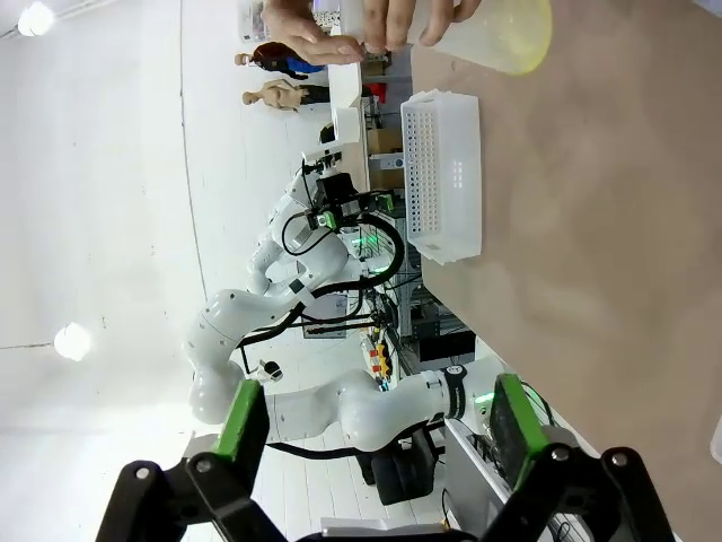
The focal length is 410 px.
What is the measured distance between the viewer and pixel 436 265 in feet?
3.03

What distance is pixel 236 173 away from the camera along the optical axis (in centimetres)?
401.4

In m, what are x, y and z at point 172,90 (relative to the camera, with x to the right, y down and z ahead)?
(-2.009, -1.950, 3.650)

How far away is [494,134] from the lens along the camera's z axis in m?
0.58

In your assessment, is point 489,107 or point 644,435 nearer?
point 644,435

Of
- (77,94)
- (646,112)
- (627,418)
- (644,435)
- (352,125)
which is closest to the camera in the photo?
(646,112)

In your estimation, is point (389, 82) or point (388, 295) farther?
point (389, 82)

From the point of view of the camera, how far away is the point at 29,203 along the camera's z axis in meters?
3.51

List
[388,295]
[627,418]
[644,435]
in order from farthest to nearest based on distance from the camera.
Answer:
[388,295], [627,418], [644,435]

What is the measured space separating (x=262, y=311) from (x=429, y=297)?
4.575 ft

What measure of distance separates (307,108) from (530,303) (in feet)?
13.10

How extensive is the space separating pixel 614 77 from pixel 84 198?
187.32 inches

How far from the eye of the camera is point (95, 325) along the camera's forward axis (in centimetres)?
401.0

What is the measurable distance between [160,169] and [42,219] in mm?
1616

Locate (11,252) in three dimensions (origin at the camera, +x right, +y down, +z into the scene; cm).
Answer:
(-418.8, -29.5, 355.8)

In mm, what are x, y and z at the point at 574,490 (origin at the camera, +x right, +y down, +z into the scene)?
(57, 58, 90)

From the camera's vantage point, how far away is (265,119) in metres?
3.94

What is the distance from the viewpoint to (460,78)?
65.5 cm

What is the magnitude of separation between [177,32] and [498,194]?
4.41 meters

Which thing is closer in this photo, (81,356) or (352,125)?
(352,125)

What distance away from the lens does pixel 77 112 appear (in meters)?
3.44

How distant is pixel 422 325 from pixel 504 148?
151.9 centimetres

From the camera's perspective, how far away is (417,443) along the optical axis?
2.69 meters
